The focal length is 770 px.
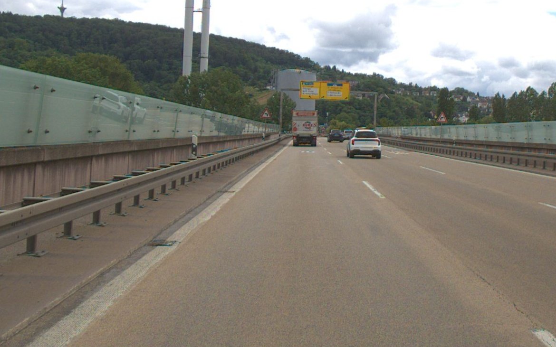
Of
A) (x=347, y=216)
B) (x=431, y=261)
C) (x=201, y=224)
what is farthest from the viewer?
(x=347, y=216)

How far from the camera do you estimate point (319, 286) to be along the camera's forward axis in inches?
302

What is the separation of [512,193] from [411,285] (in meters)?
13.2

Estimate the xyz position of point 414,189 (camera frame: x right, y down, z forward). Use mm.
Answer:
(3788, 423, 21114)

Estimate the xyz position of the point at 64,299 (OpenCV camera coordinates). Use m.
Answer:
(-1.86, 1.04, 6.92)

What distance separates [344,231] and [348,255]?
7.58 ft

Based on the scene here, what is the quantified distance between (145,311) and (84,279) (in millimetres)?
1297

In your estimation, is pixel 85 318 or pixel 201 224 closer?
pixel 85 318

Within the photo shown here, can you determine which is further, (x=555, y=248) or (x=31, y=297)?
(x=555, y=248)

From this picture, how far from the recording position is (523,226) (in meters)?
12.9

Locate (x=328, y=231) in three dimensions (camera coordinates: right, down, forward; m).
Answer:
(0.78, 0.86, 11.97)

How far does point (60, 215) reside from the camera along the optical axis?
855 centimetres

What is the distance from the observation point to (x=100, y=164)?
1495 centimetres

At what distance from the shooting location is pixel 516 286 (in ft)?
25.2

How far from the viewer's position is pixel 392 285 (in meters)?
7.79

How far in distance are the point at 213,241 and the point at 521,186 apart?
1488cm

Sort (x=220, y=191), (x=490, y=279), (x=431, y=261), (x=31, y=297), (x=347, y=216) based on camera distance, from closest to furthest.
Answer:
(x=31, y=297), (x=490, y=279), (x=431, y=261), (x=347, y=216), (x=220, y=191)

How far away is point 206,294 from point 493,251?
14.7 feet

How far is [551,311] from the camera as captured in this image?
6.61m

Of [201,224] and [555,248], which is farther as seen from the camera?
[201,224]

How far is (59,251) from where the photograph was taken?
9.13m

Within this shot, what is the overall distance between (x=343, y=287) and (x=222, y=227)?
487 cm

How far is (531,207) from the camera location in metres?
16.4
